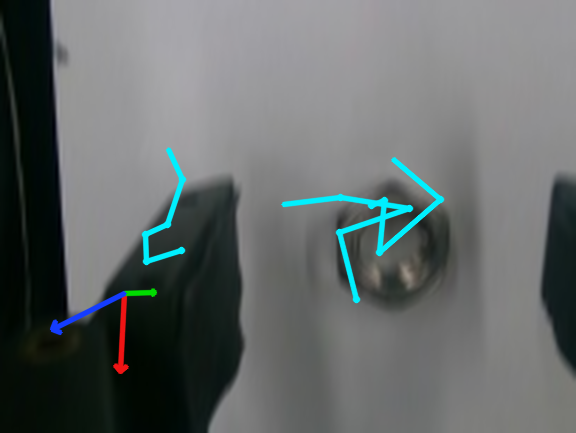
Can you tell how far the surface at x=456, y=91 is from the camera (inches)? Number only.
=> 4.7
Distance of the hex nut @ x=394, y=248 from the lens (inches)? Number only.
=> 4.9
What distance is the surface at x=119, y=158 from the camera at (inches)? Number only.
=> 4.9
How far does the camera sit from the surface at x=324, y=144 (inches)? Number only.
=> 4.8
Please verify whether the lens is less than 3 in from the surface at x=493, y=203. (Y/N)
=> N
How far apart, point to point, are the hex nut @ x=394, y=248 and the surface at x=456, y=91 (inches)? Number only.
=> 1.3
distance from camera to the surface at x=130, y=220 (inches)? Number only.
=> 5.0
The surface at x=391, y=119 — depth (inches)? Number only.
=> 4.7
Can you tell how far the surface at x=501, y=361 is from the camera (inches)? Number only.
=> 5.0
